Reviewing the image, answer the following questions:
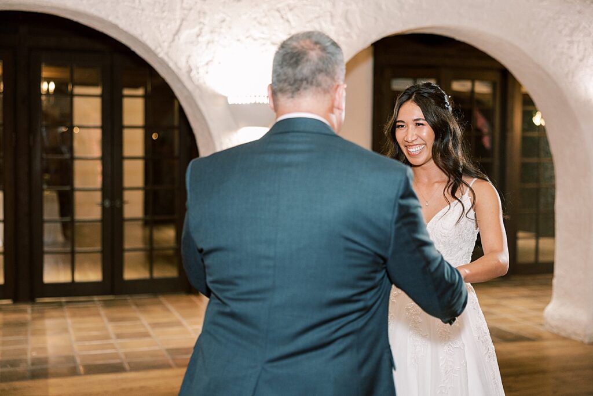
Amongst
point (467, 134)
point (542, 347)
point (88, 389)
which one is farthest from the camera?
point (467, 134)

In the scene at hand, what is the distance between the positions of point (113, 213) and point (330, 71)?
19.9 ft

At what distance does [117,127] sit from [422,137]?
197 inches

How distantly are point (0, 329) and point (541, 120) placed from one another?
646 cm

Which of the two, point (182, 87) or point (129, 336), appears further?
point (129, 336)

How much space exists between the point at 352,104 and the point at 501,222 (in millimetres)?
4756

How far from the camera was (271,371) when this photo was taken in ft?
4.83

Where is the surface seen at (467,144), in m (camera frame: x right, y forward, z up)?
(0.77, 3.04, 0.24)

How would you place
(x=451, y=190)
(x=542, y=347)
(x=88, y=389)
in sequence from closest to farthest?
(x=451, y=190) < (x=88, y=389) < (x=542, y=347)

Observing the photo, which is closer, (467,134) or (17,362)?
(17,362)

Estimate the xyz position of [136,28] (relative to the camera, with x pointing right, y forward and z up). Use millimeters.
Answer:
(-1043, 4418, 1105)

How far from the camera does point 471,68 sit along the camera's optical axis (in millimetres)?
7953

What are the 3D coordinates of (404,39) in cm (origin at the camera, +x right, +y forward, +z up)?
(121, 758, 177)

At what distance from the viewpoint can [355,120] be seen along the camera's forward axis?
7.28m

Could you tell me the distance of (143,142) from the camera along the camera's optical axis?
7.25 metres

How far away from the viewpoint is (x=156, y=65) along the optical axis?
4762 millimetres

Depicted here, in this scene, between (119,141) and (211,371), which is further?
(119,141)

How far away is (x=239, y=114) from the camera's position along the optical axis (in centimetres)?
471

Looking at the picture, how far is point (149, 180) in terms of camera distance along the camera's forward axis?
7316 mm

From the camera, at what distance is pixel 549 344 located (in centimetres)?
546

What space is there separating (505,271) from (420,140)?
616mm

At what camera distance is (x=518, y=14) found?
5188 millimetres

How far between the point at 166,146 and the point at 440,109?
500cm
